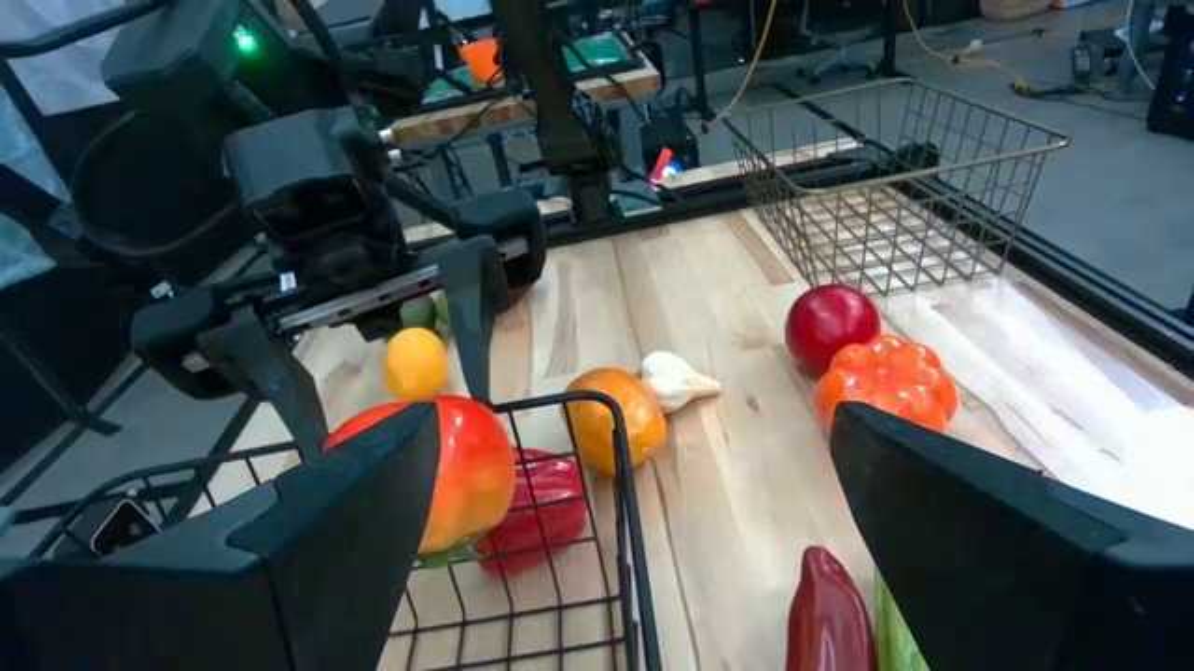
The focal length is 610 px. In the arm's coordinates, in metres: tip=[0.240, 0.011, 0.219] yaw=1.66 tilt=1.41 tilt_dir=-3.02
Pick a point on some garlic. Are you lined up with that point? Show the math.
Garlic: at (678, 384)
Spot straight below the gripper: below the image
Error right in the image ≈ 0.014 m
Error up in the image ≈ 0.279 m
Image right, in the arm's axes = (cos(yaw), sin(yaw)) = (cos(1.66), sin(1.66)) = (-0.089, 0.996)
Image up, in the arm's axes = (-sin(yaw), cos(yaw)) = (-0.996, -0.089)
Move = error right * image right + error up * image up = 0.014 * (-0.089, 0.996) + 0.279 * (-0.996, -0.089) = (-0.279, -0.011) m
Goal = tip + move = (0.240, 0.011) + (-0.279, -0.011) = (-0.039, 0.000) m
Length of the move = sqrt((-0.279)^2 + (-0.011)^2) = 0.279 m
Lined up (within 0.02 m)? 0.279 >= 0.02, so no
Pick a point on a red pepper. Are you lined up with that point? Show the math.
Red pepper: at (831, 642)
Spot straight below the gripper: below the image
Error right in the image ≈ 0.057 m
Error up in the image ≈ 0.075 m
Image right, in the arm's axes = (cos(yaw), sin(yaw)) = (cos(1.66), sin(1.66)) = (-0.089, 0.996)
Image up, in the arm's axes = (-sin(yaw), cos(yaw)) = (-0.996, -0.089)
Move = error right * image right + error up * image up = 0.057 * (-0.089, 0.996) + 0.075 * (-0.996, -0.089) = (-0.080, 0.050) m
Goal = tip + move = (0.240, 0.011) + (-0.080, 0.050) = (0.160, 0.061) m
Length of the move = sqrt((-0.080)^2 + 0.050^2) = 0.094 m
Lined up (within 0.02 m)? 0.094 >= 0.02, so no
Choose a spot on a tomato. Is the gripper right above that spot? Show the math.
Tomato: at (831, 315)
Spot straight below the gripper: below the image
Error right in the image ≈ 0.131 m
Error up in the image ≈ 0.301 m
Image right, in the arm's axes = (cos(yaw), sin(yaw)) = (cos(1.66), sin(1.66)) = (-0.089, 0.996)
Image up, in the arm's axes = (-sin(yaw), cos(yaw)) = (-0.996, -0.089)
Move = error right * image right + error up * image up = 0.131 * (-0.089, 0.996) + 0.301 * (-0.996, -0.089) = (-0.311, 0.104) m
Goal = tip + move = (0.240, 0.011) + (-0.311, 0.104) = (-0.071, 0.115) m
Length of the move = sqrt((-0.311)^2 + 0.104^2) = 0.328 m
Lined up (within 0.02 m)? 0.328 >= 0.02, so no
